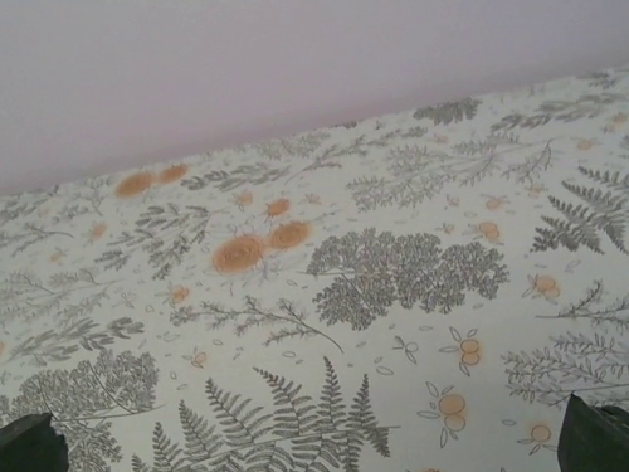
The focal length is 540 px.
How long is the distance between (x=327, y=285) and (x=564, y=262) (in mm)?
144

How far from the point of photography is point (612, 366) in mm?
262

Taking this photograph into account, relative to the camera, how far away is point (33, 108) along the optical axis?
52.4 cm

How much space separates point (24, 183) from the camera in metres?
0.583

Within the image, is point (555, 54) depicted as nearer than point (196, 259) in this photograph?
No

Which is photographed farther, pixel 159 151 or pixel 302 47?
pixel 159 151

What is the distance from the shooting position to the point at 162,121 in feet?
1.732

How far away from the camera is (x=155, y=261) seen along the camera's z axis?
1.392ft

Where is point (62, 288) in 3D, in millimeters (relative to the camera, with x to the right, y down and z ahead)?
(-201, 42, 427)

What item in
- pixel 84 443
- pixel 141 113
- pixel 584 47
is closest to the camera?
pixel 84 443

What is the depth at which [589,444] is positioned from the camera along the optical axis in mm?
91

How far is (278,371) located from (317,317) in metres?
0.043

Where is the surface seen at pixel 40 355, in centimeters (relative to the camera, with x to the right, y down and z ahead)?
(-19.3, 8.4, 37.5)

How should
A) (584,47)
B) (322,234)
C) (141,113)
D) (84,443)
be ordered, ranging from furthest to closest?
1. (141,113)
2. (584,47)
3. (322,234)
4. (84,443)

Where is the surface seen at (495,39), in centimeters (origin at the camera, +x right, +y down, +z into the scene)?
(15.3, -16.6, 46.2)

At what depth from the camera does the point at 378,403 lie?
280 millimetres

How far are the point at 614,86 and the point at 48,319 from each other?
19.01 inches

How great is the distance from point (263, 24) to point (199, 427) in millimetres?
331

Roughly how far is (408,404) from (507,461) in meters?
0.054

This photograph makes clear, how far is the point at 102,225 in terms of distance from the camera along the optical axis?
483mm

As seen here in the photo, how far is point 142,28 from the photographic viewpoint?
468 millimetres

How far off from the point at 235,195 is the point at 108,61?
0.173 metres

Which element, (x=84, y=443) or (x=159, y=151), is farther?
(x=159, y=151)
